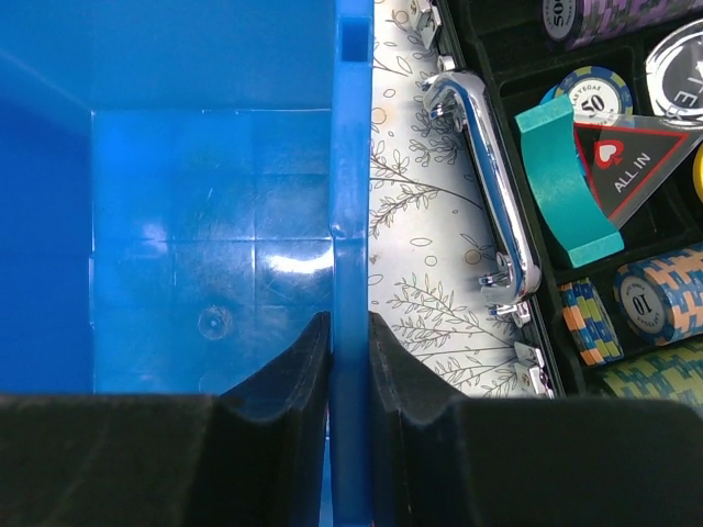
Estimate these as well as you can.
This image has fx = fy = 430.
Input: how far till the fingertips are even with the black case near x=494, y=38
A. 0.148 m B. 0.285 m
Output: A
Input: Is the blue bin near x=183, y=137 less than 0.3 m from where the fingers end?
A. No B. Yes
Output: B
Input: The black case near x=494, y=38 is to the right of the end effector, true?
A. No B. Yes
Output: B
